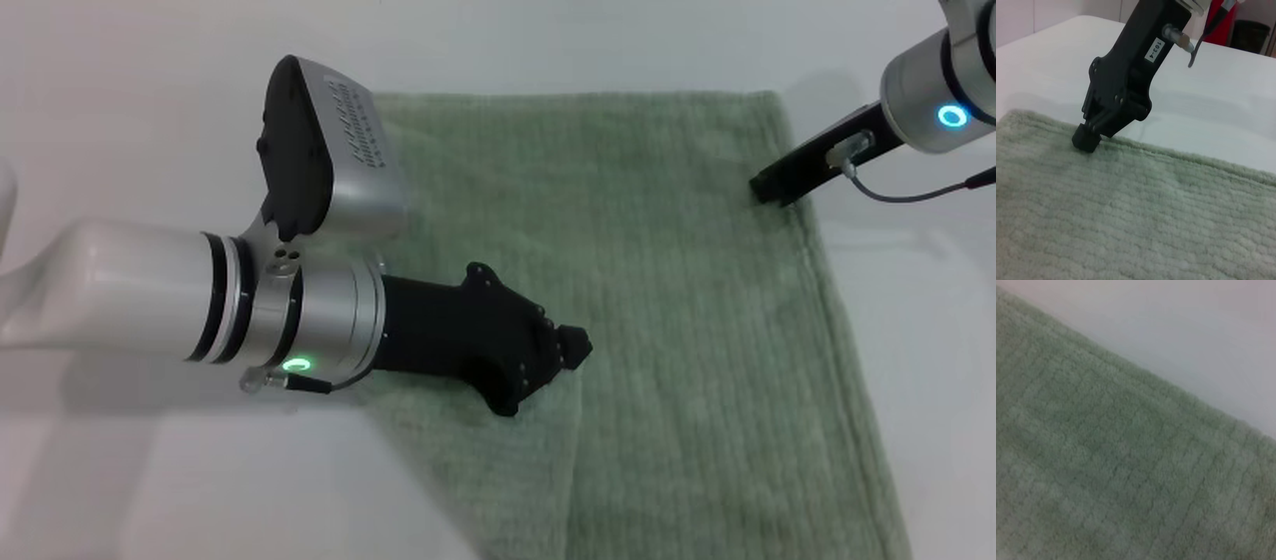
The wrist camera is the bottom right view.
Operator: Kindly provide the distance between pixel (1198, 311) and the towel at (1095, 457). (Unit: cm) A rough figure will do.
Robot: My estimate is 13 centimetres.
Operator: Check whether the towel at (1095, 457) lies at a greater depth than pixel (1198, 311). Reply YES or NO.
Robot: NO
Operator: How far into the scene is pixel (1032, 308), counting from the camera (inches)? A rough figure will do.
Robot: That's 11 inches.
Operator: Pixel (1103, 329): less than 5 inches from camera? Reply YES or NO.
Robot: NO
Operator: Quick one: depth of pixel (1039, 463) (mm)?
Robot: It's 217 millimetres away.
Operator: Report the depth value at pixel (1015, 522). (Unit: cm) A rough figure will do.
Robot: Maybe 20 centimetres.
